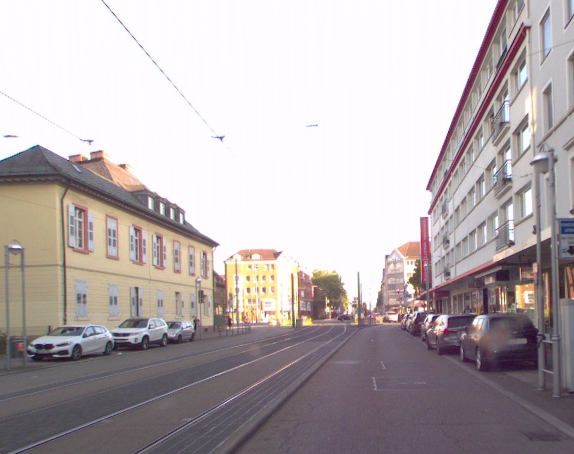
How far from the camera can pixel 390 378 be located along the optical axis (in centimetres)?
1166

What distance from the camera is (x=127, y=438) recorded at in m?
6.39

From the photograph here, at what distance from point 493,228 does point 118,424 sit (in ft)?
83.4

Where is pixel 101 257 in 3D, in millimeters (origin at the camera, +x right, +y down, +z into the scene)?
(-10849, 2072, 33379)

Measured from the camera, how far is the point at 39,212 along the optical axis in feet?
97.1

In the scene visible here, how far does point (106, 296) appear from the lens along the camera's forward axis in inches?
1314

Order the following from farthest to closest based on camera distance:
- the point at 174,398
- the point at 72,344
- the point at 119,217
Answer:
1. the point at 119,217
2. the point at 72,344
3. the point at 174,398

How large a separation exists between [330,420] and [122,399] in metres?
4.34

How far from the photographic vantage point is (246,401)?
868 cm

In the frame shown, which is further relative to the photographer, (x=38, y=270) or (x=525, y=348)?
(x=38, y=270)

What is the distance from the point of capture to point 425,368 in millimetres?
13472

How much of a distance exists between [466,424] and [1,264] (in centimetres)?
2840

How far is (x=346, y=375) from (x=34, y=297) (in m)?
21.7

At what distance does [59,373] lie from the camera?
56.6ft

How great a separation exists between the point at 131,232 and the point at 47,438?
3160 cm

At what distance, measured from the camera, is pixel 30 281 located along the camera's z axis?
95.4 ft

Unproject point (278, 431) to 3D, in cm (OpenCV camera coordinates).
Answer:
(-10, 271, 675)

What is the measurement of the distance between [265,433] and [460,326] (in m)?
12.3

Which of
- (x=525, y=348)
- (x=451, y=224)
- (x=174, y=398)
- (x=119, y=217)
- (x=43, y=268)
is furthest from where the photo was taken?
(x=451, y=224)

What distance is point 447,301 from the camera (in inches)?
1799

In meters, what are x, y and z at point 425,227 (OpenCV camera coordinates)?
(16.17, -0.01, 58.65)

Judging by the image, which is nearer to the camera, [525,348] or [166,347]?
[525,348]

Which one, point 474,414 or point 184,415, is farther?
point 184,415
